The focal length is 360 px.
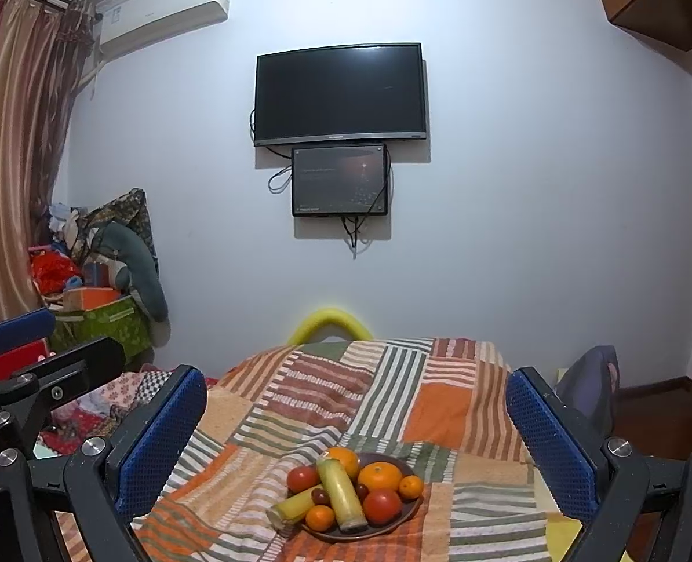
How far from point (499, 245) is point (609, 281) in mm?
621

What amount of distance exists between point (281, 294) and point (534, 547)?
55.68 inches

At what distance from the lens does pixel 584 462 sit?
0.066m

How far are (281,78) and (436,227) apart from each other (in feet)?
3.035

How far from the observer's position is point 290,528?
1.297ft

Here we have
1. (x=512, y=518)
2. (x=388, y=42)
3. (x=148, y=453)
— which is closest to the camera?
(x=148, y=453)

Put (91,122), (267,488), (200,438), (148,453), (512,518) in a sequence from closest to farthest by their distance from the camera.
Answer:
(148,453), (512,518), (267,488), (200,438), (91,122)

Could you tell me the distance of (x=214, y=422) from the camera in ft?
2.015

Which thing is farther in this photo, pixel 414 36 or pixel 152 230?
pixel 152 230

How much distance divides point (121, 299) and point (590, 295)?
221.6 cm

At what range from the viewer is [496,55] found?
125.9 cm

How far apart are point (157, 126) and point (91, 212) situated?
56.4 cm

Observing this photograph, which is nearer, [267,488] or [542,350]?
[267,488]

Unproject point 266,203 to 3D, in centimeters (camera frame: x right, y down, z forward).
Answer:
(-35.2, -33.9, 153.0)

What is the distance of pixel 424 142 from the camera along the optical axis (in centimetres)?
138.7

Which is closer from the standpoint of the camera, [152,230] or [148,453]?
[148,453]

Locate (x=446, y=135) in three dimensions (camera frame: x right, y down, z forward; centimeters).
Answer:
(41.8, -60.7, 136.7)

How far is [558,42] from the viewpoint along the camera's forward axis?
118.7 cm

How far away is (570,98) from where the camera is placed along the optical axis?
4.066ft

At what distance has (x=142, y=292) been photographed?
1.549 metres

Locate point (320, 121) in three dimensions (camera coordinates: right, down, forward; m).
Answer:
(-0.108, -0.651, 1.362)

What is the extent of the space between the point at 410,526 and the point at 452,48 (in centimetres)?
166.0

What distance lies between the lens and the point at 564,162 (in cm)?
130.3
